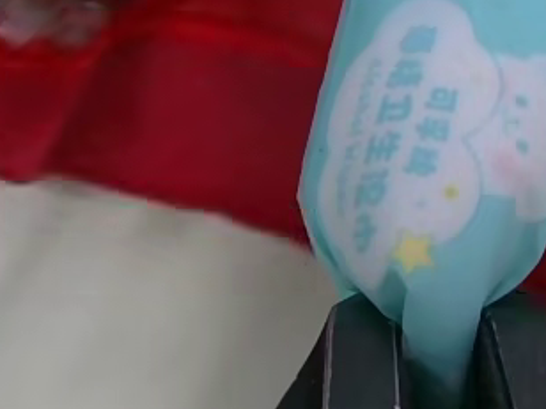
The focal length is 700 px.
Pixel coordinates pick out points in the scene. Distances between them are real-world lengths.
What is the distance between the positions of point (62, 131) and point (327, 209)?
13.5cm

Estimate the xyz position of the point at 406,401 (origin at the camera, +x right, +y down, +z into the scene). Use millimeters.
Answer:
(13, 19, 63)

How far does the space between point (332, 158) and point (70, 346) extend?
0.105 m

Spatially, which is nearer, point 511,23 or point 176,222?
point 511,23

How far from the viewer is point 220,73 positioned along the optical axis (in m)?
0.179

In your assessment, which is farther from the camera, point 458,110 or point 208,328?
point 208,328

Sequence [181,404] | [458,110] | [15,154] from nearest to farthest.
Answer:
[458,110] → [181,404] → [15,154]

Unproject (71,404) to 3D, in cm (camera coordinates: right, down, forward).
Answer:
(-4.4, 4.5, 15.6)

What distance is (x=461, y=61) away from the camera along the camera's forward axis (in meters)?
0.076

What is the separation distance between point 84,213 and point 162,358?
4.9cm

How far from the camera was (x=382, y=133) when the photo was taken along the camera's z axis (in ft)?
0.252

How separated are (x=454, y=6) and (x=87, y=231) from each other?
12.2cm

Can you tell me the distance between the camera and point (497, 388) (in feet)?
0.208

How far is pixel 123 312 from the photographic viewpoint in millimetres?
161

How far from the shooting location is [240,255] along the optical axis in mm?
153

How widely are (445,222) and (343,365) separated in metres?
0.018

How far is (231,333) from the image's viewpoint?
0.479ft

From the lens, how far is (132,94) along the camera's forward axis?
0.191m

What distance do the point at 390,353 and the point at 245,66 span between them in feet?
0.395

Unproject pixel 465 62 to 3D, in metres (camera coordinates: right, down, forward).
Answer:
(0.021, -0.016, 0.076)

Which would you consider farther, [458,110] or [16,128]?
[16,128]

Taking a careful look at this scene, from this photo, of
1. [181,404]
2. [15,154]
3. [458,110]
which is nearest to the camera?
[458,110]

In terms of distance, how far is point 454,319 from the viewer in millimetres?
70
